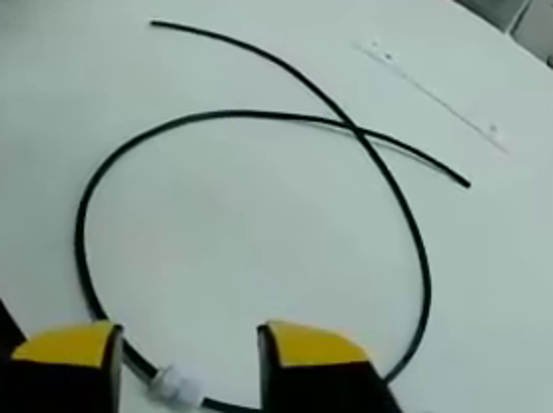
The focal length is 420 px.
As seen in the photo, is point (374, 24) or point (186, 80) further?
point (374, 24)

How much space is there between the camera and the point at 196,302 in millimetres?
285

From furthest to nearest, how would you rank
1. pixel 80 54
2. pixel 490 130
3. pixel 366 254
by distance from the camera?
pixel 490 130
pixel 80 54
pixel 366 254

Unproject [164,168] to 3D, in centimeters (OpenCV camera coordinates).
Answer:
(-9.5, -3.2, 35.0)

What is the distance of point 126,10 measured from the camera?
1.628 feet

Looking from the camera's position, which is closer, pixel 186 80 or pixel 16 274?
pixel 16 274

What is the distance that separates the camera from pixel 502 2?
118.8cm

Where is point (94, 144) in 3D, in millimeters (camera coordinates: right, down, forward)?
(-158, -52, 341)

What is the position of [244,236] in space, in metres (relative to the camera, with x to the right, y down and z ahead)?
(-0.025, 0.024, 0.332)

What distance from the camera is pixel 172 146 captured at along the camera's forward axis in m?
0.368

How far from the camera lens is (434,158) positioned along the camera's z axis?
0.466 m

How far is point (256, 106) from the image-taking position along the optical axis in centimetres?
43.9

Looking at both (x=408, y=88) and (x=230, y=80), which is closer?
(x=230, y=80)

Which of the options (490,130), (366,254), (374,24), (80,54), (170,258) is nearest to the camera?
(170,258)

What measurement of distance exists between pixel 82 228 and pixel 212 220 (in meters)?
0.102

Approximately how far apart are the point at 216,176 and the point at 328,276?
127 millimetres

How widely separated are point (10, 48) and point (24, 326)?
0.333 meters

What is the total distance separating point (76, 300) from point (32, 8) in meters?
0.423

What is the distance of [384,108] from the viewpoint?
20.07 inches

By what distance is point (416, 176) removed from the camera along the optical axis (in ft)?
1.450

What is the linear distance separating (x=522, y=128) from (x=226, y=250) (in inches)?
21.75

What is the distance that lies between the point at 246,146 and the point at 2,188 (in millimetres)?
222

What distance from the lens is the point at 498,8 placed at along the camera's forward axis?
1198mm
